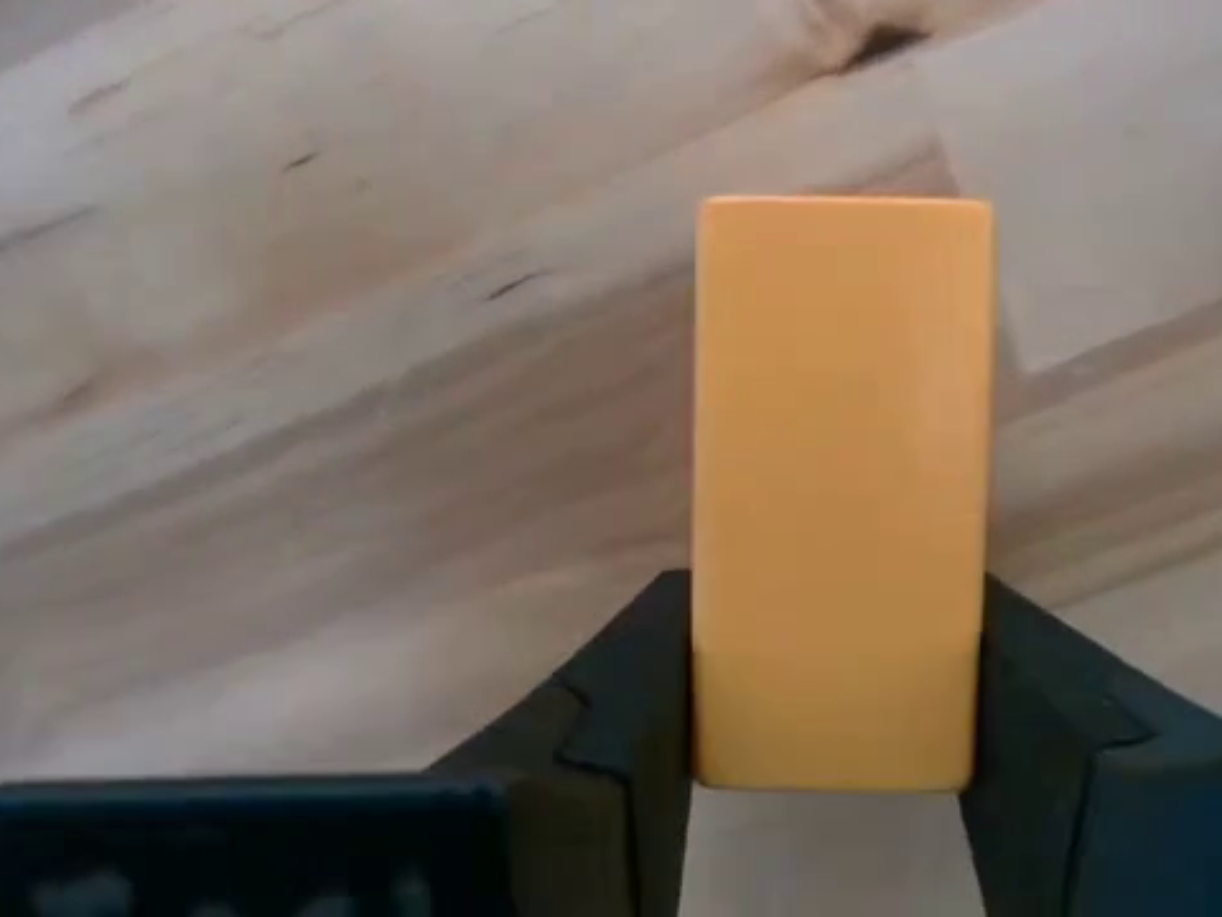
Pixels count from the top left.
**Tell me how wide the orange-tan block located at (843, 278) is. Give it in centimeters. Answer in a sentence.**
The orange-tan block located at (843, 278) is roughly 2.9 centimeters across.

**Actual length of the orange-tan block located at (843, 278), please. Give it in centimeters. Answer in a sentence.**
Based on the photo, the length of the orange-tan block located at (843, 278) is estimated at 5.9 centimeters.

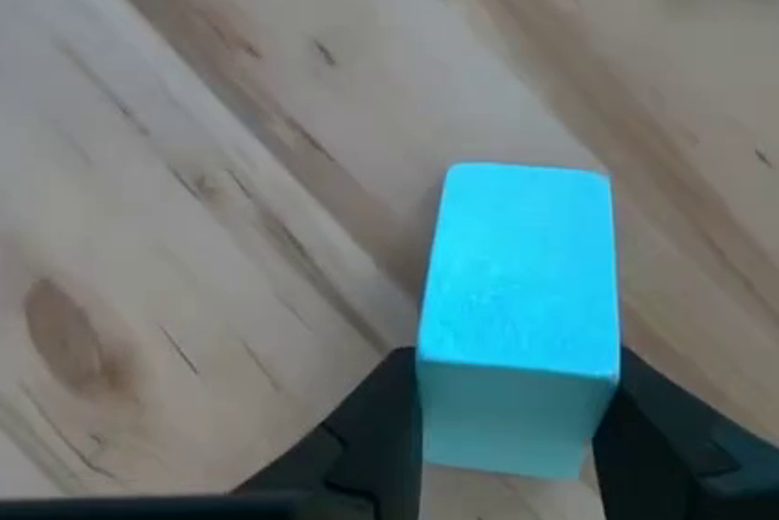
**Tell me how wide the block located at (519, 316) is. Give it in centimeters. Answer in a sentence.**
The block located at (519, 316) is roughly 3.0 centimeters across.

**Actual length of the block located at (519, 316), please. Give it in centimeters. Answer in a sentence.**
Based on the photo, the length of the block located at (519, 316) is estimated at 5.6 centimeters.

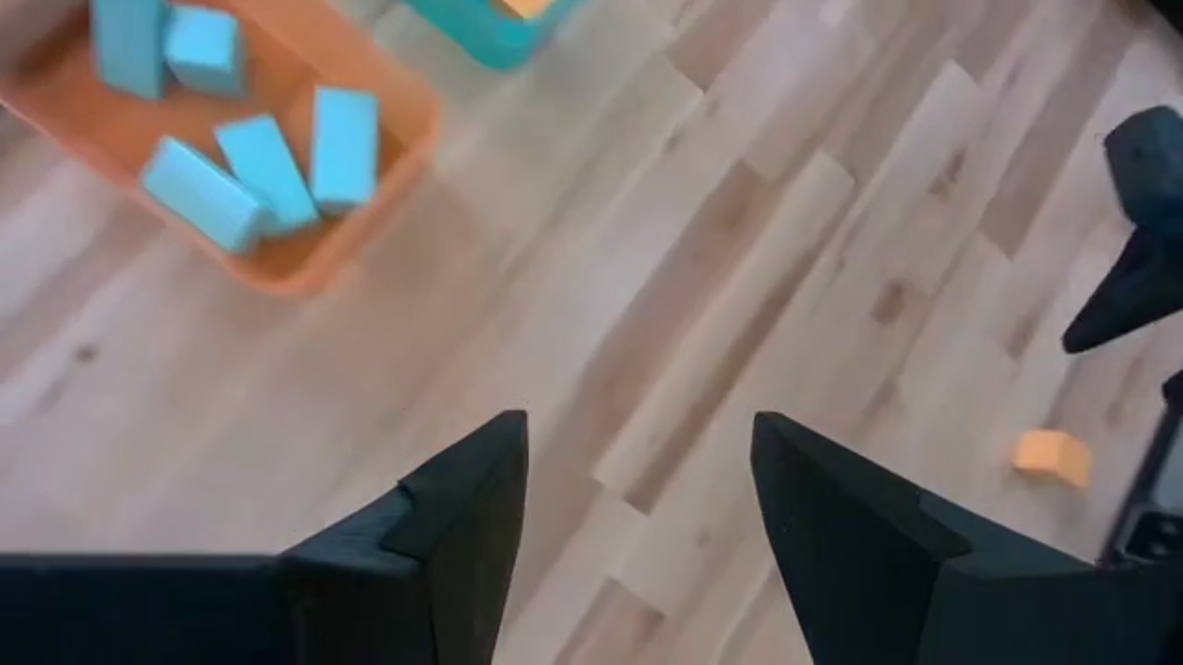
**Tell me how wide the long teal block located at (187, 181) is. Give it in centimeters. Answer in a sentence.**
The long teal block located at (187, 181) is roughly 3.0 centimeters across.

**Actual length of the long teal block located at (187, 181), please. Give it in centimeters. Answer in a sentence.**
Based on the photo, the length of the long teal block located at (187, 181) is estimated at 6.1 centimeters.

